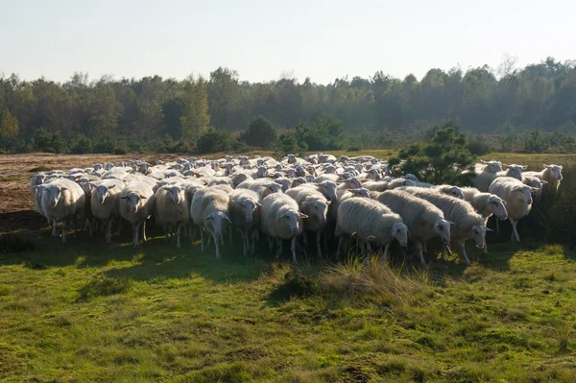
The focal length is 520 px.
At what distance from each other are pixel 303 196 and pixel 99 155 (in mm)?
37415

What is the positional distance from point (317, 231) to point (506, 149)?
1330 inches

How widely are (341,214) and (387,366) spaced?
20.8 ft

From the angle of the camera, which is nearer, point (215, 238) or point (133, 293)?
point (133, 293)

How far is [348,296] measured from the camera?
29.6ft

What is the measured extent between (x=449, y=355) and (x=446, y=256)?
5.95 metres

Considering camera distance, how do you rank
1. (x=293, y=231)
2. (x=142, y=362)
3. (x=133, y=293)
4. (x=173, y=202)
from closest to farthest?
(x=142, y=362) → (x=133, y=293) → (x=293, y=231) → (x=173, y=202)

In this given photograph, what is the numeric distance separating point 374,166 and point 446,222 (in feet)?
36.9

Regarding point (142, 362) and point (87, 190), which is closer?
point (142, 362)

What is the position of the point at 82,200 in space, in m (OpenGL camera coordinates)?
(-6.24, -0.26, -15.66)

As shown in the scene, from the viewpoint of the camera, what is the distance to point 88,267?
1209 cm

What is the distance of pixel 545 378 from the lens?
6.02 metres

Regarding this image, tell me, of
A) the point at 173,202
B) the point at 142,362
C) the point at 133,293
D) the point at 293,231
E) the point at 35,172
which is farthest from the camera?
the point at 35,172

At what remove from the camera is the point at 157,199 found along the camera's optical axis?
15.2 meters

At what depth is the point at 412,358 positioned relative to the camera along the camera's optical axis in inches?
265

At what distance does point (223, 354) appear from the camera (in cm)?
704

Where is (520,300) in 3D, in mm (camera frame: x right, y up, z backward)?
(3993, -1877, -8859)

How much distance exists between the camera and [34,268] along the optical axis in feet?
39.1

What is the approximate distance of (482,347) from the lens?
7031 mm

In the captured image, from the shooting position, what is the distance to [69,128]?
247 feet

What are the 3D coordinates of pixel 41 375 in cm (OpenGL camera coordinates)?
(-309, -232, -649)

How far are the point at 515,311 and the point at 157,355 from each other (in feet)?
18.0

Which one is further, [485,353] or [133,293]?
[133,293]
